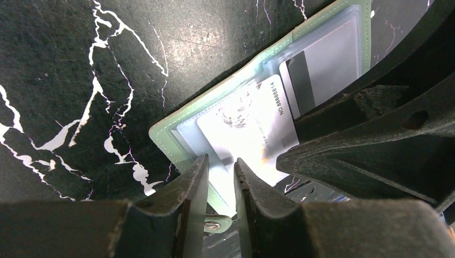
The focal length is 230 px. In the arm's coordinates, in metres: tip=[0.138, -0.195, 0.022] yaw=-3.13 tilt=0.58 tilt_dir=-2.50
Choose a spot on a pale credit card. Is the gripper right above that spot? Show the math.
Pale credit card: at (247, 127)
Spot straight below the gripper: (218, 157)
Error right in the image ≈ 0.020 m
Error up in the image ≈ 0.019 m
Image right, in the arm's axes = (cos(yaw), sin(yaw)) = (cos(-3.13), sin(-3.13)) = (-1.000, -0.012)
Image up, in the arm's axes = (-sin(yaw), cos(yaw)) = (0.012, -1.000)
Move = error right × image right + error up × image up = 0.020 × (-1.000, -0.012) + 0.019 × (0.012, -1.000) = (-0.020, -0.019) m
Target = tip + move = (0.138, -0.195) + (-0.020, -0.019) = (0.118, -0.214) m
Distance to move = √((-0.020)² + (-0.019)²) = 0.028 m
Lined up (within 0.02 m)? 0.028 ≥ 0.02, so no
